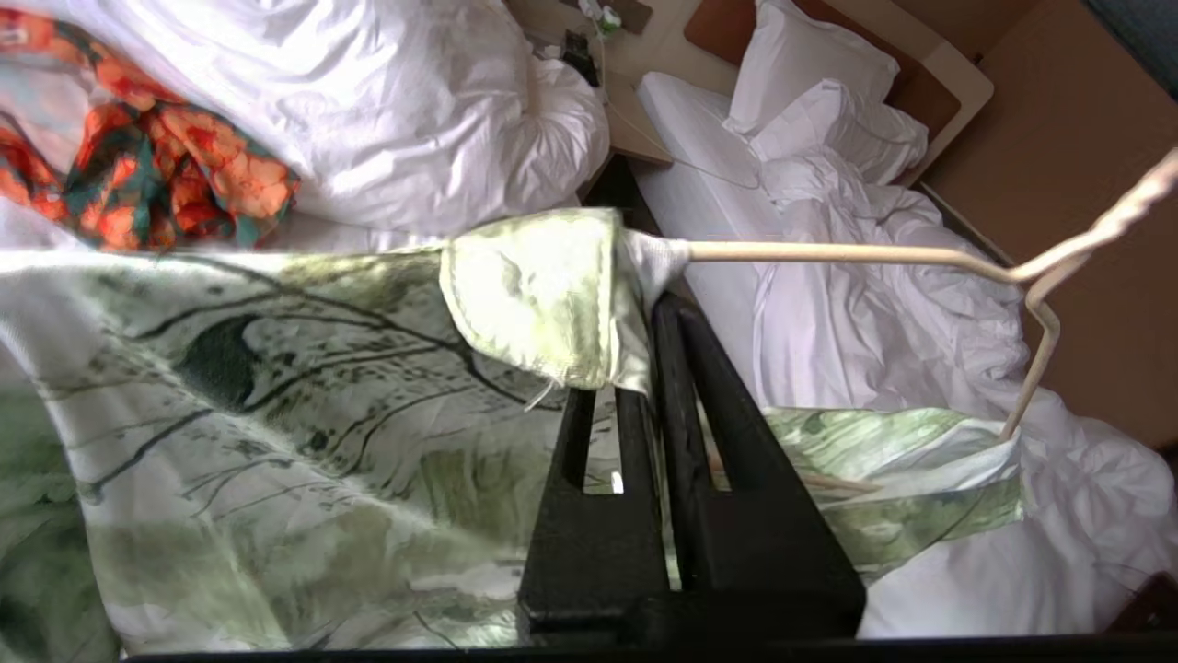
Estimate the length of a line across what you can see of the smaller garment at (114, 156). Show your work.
Physical size ≈ 22.4 cm
Opposite edges: (69, 229), (160, 84)
Size in pixels = sqrt((160 - 69)^2 + (229 - 84)^2) = 171 px
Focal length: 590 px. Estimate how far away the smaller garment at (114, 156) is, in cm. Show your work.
Depth = focal length * physical size / size in pixels = 590 * 22.4 / 171 = 77.3 cm
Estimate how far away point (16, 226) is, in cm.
68.9
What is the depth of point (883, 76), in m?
1.979
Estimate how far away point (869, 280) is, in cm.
160.9
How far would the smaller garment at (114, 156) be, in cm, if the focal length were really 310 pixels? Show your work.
Depth = focal length * physical size / size in pixels = 310 * 22.4 / 171 = 40.6 cm
